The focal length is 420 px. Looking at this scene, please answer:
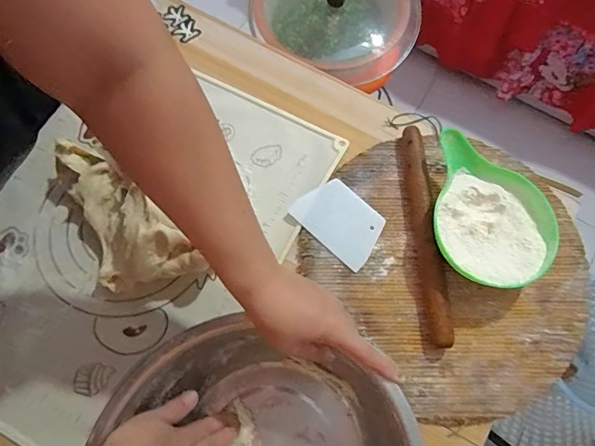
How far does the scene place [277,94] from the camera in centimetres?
62.1

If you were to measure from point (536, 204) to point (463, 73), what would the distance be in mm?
824

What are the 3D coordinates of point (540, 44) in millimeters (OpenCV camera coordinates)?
(590, -434, 958)

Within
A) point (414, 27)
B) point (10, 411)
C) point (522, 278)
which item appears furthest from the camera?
point (414, 27)

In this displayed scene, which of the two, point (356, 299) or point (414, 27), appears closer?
point (356, 299)

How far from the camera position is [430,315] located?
1.559 ft

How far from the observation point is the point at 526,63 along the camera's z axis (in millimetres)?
1023

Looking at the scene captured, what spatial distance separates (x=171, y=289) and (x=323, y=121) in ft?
1.007

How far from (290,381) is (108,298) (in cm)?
24.7

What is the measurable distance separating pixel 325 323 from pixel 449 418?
0.224 meters

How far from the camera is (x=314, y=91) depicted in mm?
617

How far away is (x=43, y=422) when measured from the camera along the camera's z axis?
50.5 centimetres

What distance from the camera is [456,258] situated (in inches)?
18.32

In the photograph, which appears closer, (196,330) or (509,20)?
(196,330)

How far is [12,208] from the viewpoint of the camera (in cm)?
57.8

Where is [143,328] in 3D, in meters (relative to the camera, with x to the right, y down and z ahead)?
(-0.185, 0.128, 0.527)

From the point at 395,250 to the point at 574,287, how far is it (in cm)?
23.5

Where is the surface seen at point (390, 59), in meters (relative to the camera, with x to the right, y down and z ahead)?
(0.179, -0.310, 0.778)

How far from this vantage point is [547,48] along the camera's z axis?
0.955 m

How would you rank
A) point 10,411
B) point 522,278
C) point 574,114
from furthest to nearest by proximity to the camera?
point 574,114 > point 10,411 > point 522,278

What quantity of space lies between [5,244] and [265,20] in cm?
59.1

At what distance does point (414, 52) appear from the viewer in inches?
47.62

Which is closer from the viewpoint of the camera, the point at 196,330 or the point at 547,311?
the point at 196,330
